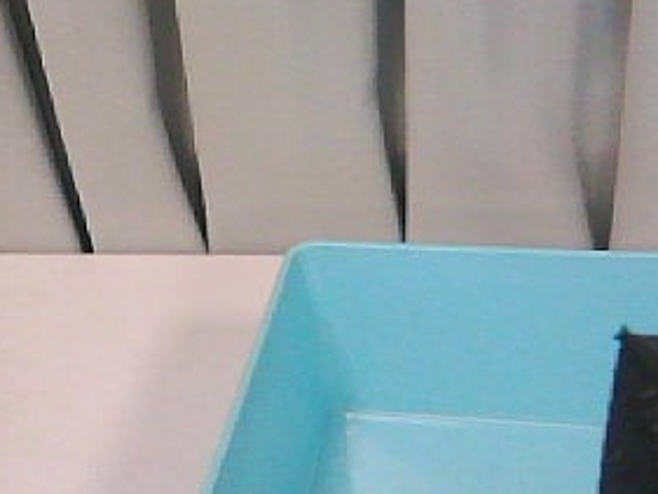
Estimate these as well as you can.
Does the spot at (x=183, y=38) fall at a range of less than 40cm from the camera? No
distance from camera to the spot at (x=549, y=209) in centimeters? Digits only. 68.3
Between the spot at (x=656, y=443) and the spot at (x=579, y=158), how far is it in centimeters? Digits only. 58.6
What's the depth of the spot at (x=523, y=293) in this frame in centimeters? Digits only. 55.0
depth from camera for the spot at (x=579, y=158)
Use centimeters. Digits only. 67.7
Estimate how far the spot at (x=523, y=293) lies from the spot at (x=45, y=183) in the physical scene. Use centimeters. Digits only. 32.2
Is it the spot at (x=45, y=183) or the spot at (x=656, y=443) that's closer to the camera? spot at (x=656, y=443)
